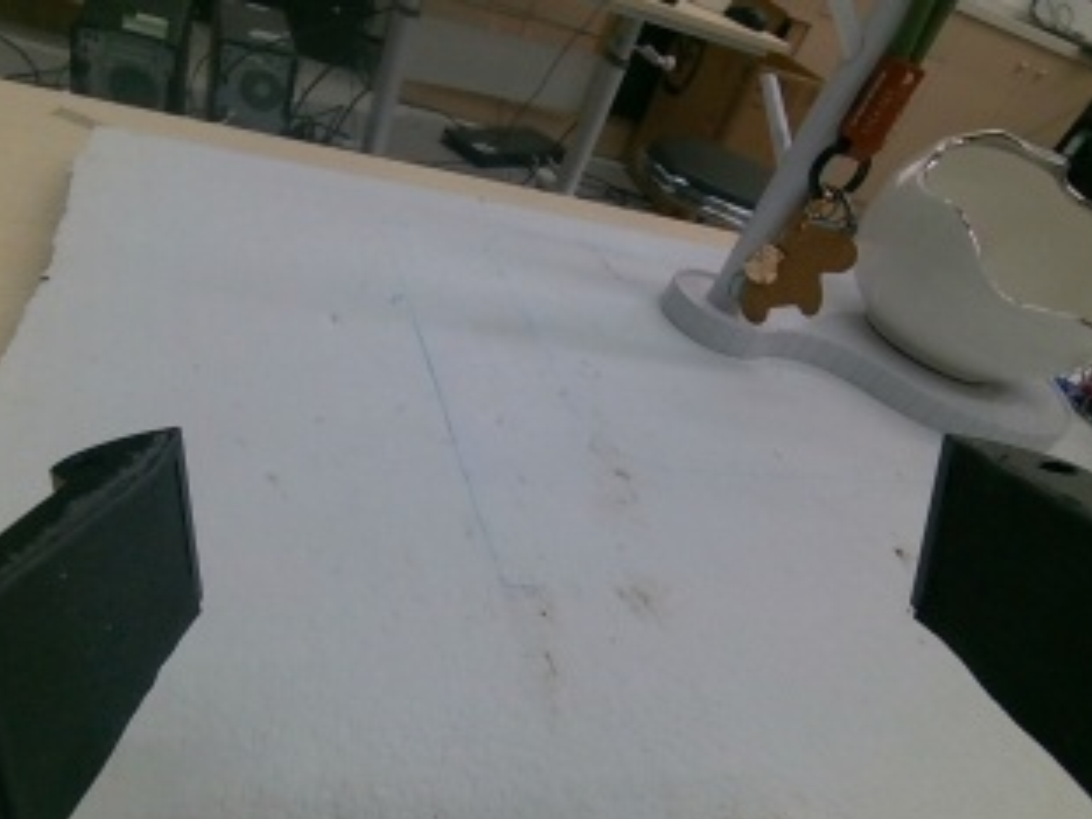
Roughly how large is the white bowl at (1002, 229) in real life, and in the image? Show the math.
Actual span ≈ 12.7 cm
Opposite edges: (904, 169), (1077, 366)
Apparent span = √((1077 - 904)² + (366 - 169)²) = 262 px
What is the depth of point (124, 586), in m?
0.07
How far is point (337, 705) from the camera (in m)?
0.17
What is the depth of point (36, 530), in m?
0.06
